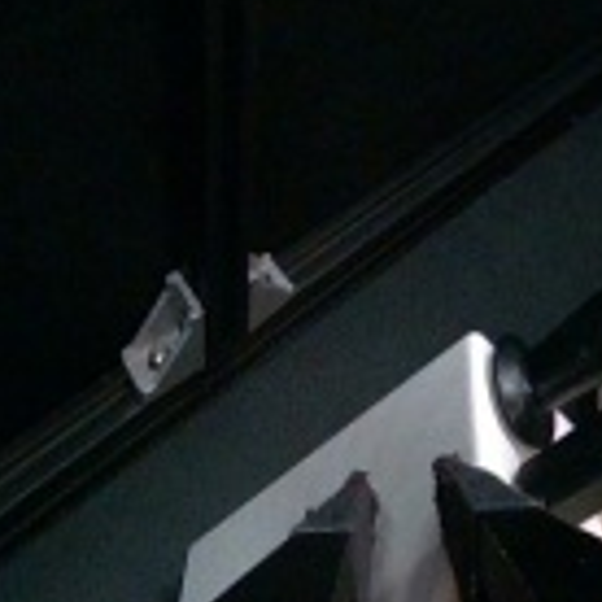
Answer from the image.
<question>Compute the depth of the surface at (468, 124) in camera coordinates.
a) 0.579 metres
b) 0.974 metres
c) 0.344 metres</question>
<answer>c</answer>
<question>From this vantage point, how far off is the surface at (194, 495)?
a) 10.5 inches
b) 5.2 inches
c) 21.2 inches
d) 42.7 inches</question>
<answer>a</answer>
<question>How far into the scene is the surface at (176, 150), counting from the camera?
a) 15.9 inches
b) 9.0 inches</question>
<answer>b</answer>
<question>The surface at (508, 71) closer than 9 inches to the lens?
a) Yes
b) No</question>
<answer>b</answer>
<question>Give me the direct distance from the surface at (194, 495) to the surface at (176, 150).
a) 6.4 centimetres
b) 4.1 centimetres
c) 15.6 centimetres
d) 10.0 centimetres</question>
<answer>d</answer>
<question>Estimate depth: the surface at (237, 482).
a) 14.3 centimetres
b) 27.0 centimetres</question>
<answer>b</answer>
